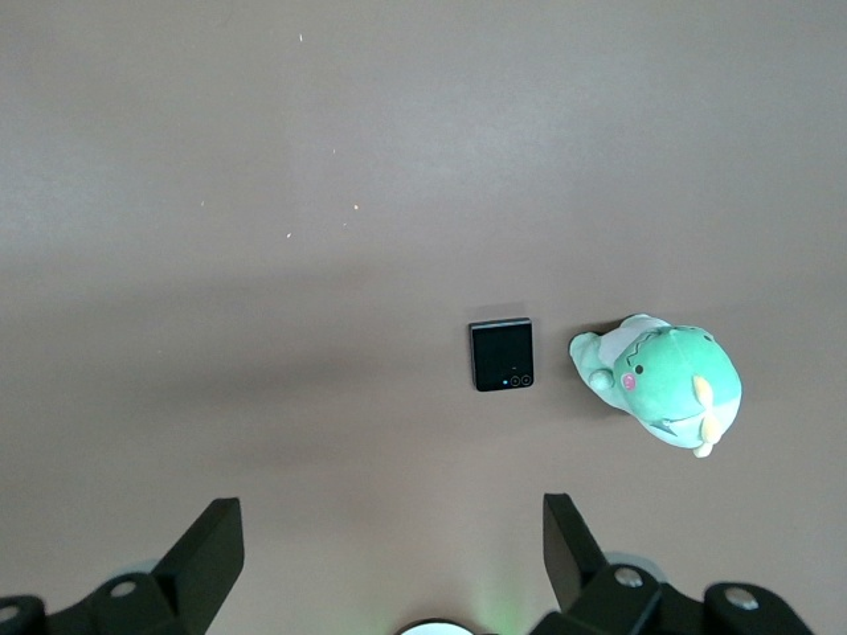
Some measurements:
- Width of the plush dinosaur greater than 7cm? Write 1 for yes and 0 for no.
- 1
